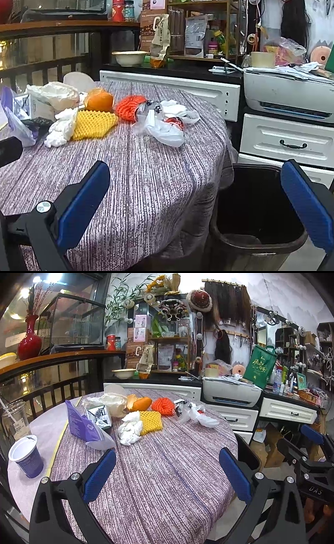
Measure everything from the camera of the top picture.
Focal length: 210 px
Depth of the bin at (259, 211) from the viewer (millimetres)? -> 612 millimetres
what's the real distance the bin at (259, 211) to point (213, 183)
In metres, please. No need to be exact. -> 0.43 metres
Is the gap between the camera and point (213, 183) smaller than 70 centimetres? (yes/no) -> yes
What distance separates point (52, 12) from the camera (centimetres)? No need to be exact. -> 84 centimetres
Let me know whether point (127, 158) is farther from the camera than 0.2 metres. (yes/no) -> yes
